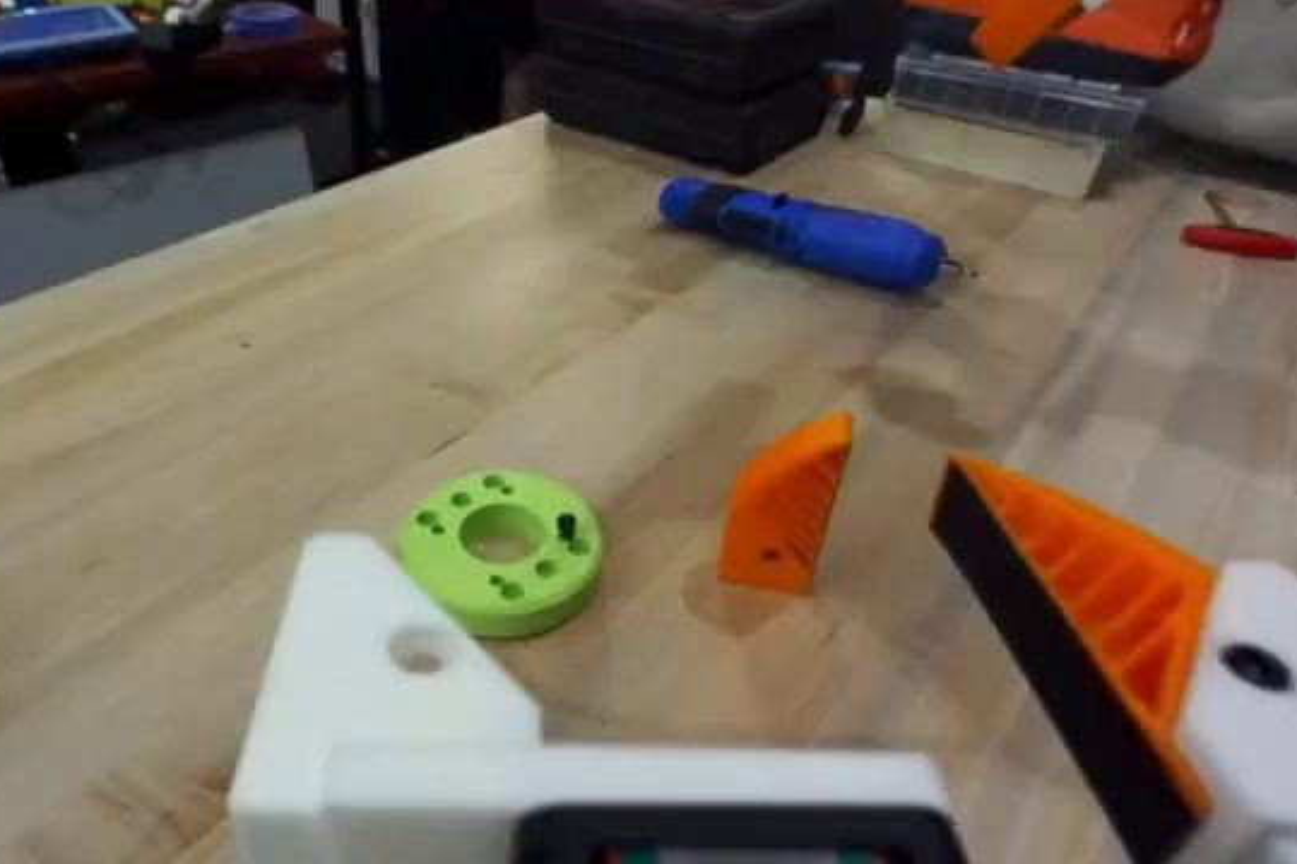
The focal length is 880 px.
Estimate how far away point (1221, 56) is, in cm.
74.3
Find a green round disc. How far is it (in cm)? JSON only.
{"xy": [504, 559], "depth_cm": 39.5}
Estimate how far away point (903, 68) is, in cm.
78.4
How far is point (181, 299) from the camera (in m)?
0.582
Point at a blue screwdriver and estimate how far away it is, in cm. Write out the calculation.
Pixel: (872, 249)
Opposite edges: (664, 189), (944, 269)
Apparent size = √((944 − 664)² + (269 − 189)²) = 291 px
Real size ≈ 20.6 cm
Distance from the camera = focal length × real size / apparent size = 880 × 20.6 / 291 = 62.3 cm
